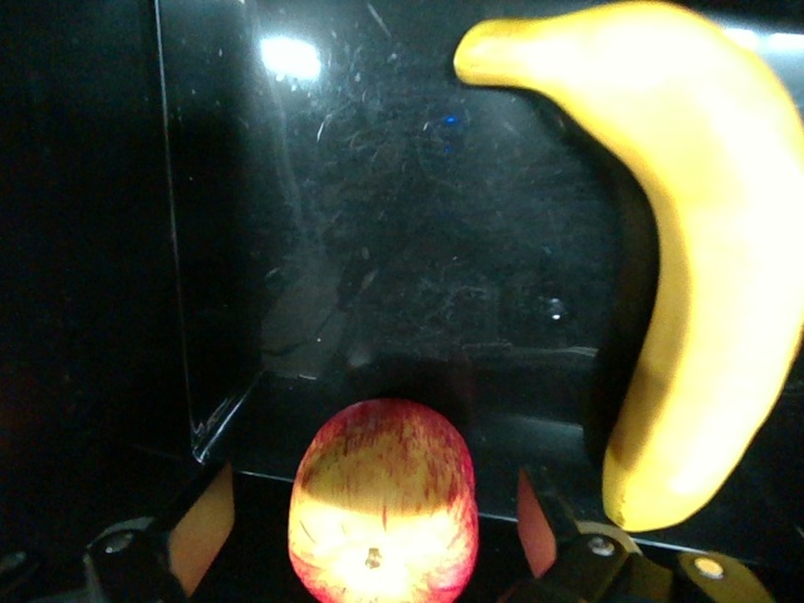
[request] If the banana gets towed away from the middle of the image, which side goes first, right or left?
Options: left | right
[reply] right
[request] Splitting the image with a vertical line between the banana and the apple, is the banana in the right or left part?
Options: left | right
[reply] right
